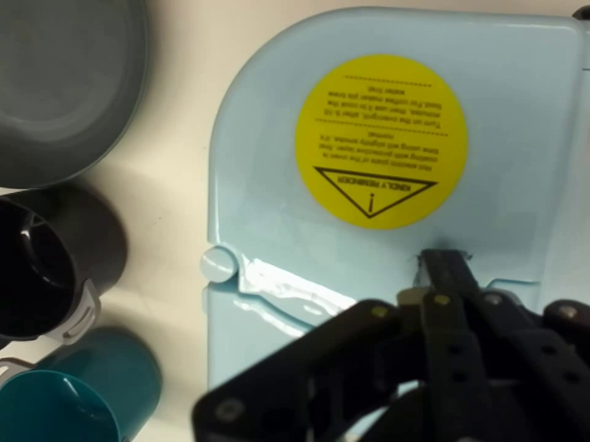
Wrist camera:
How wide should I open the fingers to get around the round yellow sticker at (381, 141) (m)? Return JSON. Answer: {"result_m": 0.066}
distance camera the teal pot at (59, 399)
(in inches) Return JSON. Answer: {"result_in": 17.2}
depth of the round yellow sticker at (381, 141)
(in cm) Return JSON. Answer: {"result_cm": 17.1}
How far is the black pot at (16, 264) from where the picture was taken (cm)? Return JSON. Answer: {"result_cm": 40.9}
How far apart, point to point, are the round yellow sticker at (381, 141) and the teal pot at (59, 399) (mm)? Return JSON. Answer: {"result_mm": 448}
